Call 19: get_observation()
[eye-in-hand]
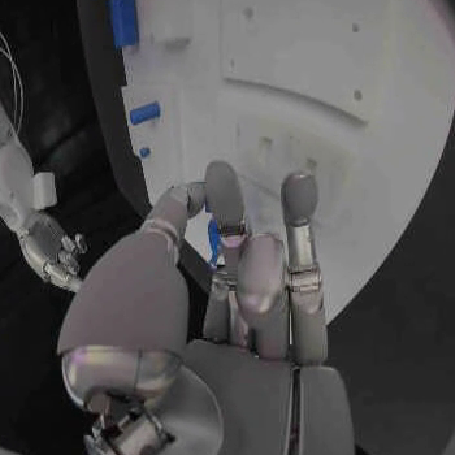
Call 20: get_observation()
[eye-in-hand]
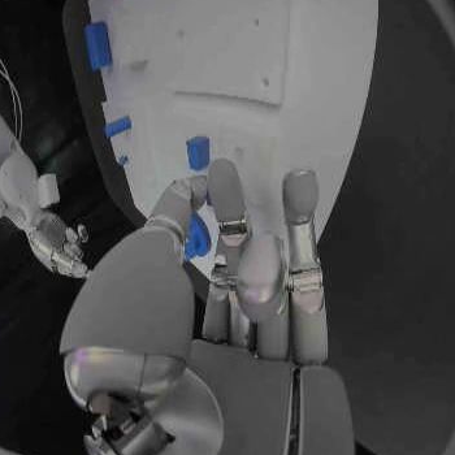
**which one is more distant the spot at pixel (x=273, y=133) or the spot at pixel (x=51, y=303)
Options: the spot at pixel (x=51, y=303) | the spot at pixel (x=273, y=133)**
the spot at pixel (x=51, y=303)

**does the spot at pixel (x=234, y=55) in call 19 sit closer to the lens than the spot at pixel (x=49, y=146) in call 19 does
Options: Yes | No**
Yes

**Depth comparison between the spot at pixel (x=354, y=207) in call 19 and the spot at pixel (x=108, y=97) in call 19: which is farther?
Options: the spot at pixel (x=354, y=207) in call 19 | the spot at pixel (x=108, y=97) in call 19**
the spot at pixel (x=108, y=97) in call 19

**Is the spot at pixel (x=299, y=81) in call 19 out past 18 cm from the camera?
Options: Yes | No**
No

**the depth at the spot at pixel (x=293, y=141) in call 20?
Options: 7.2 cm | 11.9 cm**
11.9 cm

